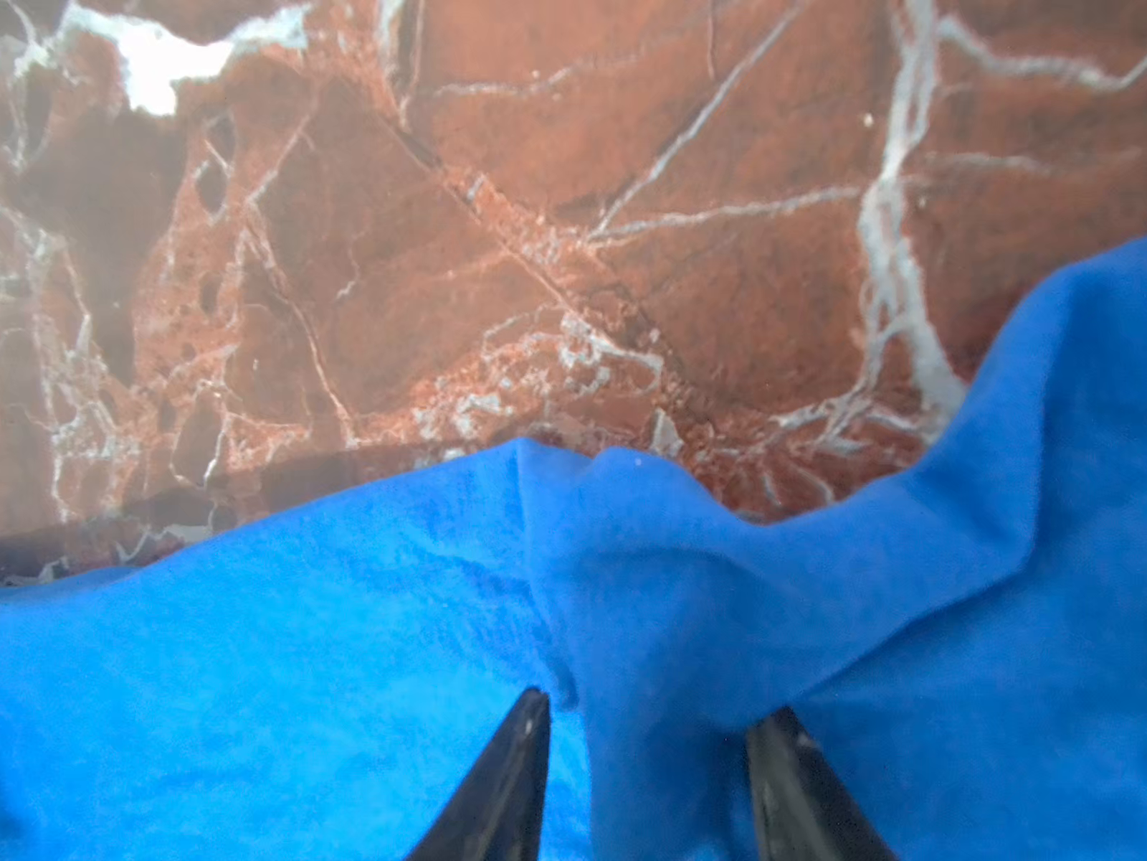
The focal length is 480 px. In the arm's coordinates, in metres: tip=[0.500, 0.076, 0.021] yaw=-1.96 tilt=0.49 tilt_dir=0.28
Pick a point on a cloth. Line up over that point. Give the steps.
Cloth: at (1127, 479)
Spot straight below the gripper: (653, 680)
Gap right in the picture ≈ 0.076 m
Gap up in the picture ≈ 0.045 m
Picture right, in the arm's axes = (cos(yaw), sin(yaw)) = (cos(-1.96), sin(-1.96)) = (-0.379, -0.925)
Picture up, in the arm's axes = (-sin(yaw), cos(yaw)) = (0.925, -0.379)
Move = gap right × picture right + gap up × picture up = 0.076 × (-0.379, -0.925) + 0.045 × (0.925, -0.379) = (0.013, -0.087) m
Goal = tip + move = (0.500, 0.076) + (0.013, -0.087) = (0.513, -0.011) m
Length of the move = √(0.013² + (-0.087)²) = 0.088 m
Lined up already (within 0.02 m)? 0.088 ≥ 0.02, so no
